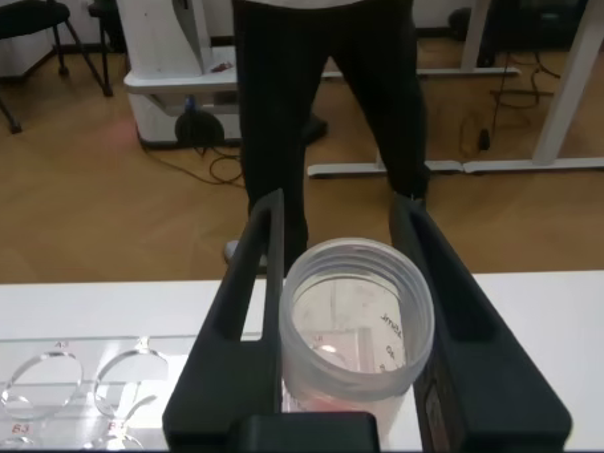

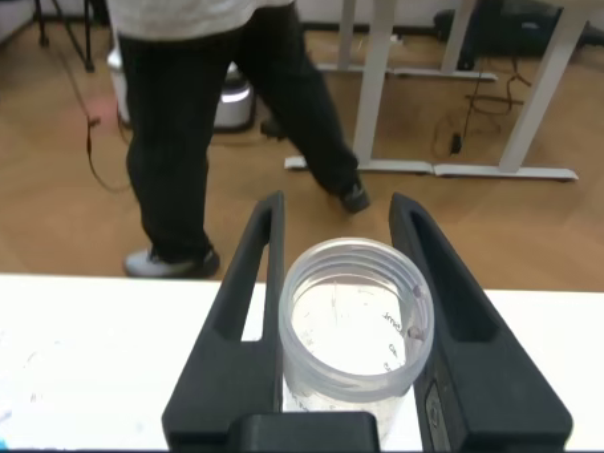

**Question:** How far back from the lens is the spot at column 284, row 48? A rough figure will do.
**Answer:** 1.0 m

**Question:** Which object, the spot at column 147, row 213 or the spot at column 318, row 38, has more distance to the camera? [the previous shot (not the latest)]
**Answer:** the spot at column 147, row 213

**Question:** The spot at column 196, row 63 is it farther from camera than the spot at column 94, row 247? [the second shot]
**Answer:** no

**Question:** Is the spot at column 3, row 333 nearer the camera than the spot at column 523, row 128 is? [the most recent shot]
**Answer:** yes

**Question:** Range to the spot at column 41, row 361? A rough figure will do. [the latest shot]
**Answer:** 0.3 m

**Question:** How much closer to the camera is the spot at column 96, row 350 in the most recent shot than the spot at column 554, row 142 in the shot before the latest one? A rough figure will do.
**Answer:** 1.2 m

